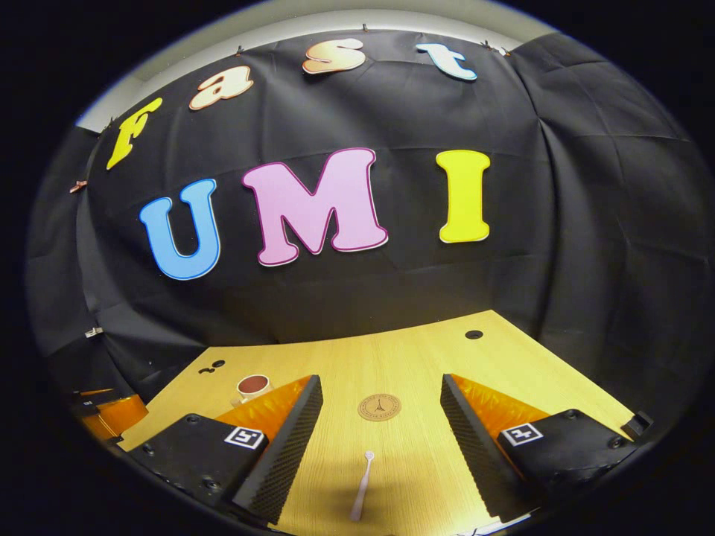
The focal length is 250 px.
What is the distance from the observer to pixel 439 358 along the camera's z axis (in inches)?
20.62

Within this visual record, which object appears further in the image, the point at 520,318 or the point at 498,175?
the point at 520,318

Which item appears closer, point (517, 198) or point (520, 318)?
point (517, 198)

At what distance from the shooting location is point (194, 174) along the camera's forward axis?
0.524 meters

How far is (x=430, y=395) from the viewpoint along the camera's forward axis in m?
0.401

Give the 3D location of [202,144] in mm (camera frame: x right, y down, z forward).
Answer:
(-458, -410, 498)

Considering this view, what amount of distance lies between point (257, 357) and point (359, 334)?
352mm

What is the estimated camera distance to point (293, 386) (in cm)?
12.8

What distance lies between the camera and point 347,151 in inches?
21.74

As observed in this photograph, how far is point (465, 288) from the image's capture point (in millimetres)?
691

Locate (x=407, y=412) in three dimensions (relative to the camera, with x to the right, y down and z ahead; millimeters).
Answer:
(90, 310, 367)

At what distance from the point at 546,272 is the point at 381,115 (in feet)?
2.653

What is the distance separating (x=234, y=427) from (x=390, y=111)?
0.743m

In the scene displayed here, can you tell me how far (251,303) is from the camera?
2.238ft

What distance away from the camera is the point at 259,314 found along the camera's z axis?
701 millimetres

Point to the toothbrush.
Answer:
(362, 487)

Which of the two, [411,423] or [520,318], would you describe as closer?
[411,423]

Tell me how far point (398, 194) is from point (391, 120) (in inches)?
9.72

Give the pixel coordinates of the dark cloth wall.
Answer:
(601, 223)
